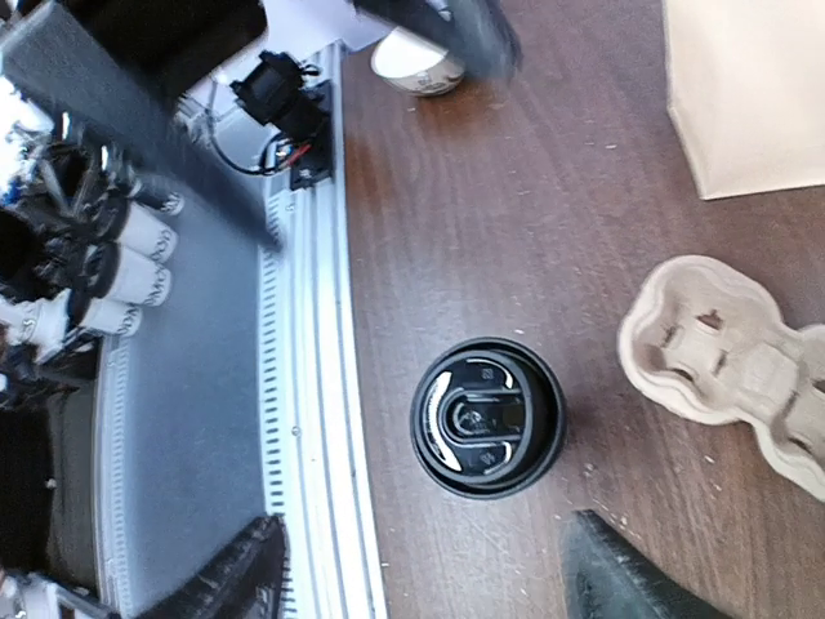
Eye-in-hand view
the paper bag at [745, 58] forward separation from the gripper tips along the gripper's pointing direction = 0.156 metres.
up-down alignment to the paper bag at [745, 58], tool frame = Up 0.148 metres.
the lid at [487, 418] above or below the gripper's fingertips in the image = Above.
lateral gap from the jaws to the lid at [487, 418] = Right 0.033 metres.
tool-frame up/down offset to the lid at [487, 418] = Down 0.051 metres.
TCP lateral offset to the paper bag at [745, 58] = Right 0.187 metres.
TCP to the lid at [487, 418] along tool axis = 0.111 metres.
